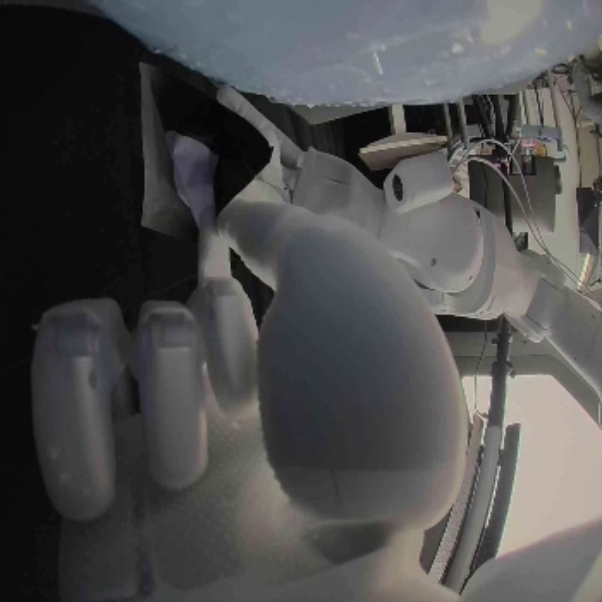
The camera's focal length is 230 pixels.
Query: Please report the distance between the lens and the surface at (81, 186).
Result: 309mm
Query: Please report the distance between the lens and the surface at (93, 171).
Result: 329mm
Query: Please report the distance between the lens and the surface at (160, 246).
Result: 514mm
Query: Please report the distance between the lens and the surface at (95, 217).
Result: 347mm
